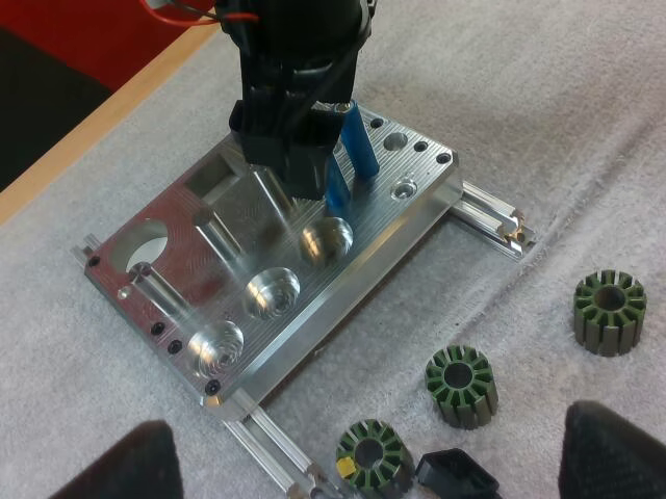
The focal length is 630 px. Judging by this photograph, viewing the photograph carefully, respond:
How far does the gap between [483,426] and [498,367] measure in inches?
1.53

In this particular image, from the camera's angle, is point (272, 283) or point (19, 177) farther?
point (19, 177)

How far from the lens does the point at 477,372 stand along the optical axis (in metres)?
0.36

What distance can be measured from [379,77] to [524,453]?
35.3 cm

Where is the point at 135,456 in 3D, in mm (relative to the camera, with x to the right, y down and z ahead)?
(-27, 25, 81)

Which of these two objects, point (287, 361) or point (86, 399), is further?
point (86, 399)

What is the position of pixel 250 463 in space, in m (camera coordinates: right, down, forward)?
(-0.061, 0.130, 0.409)

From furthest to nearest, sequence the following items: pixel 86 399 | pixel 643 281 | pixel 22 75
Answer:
pixel 22 75
pixel 86 399
pixel 643 281

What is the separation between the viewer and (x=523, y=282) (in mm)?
423

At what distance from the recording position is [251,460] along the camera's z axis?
1.346 feet

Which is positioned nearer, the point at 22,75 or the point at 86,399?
the point at 86,399

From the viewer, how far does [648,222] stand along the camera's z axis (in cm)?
42.1

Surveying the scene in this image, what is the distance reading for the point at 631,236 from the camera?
420 millimetres

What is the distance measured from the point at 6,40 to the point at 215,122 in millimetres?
440

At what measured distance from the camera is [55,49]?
0.90m

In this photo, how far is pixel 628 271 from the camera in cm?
40.7

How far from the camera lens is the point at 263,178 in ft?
1.39

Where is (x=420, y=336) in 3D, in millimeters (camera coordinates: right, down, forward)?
(50, 50, 422)

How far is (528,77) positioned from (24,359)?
18.27 inches

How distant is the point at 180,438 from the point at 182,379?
5.9 centimetres

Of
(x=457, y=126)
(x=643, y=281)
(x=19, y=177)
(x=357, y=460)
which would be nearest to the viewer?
(x=357, y=460)

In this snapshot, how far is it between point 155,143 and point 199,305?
9.68 inches

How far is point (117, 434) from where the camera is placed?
1.470ft
